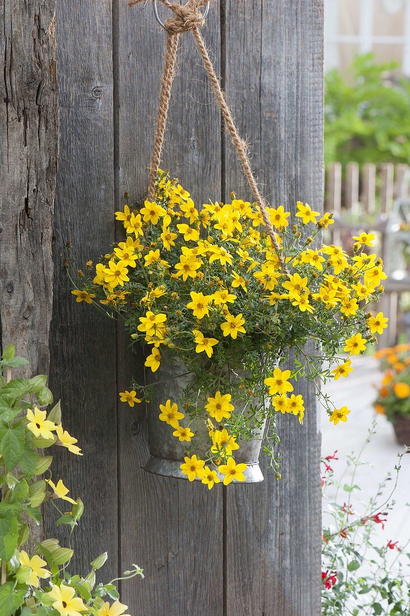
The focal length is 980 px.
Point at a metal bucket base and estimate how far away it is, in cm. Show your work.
Pixel: (178, 474)
Endpoints: (144, 467), (262, 475)
Size in pixels = √((262 - 144)² + (475 - 467)²) = 118 px
Physical size ≈ 16.0 cm
Depth = focal length · physical size / size in pixels = 980 · 16.0 / 118 = 132.9 cm
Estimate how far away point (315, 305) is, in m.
1.281
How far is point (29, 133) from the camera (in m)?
1.229
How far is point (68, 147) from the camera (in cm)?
134.6
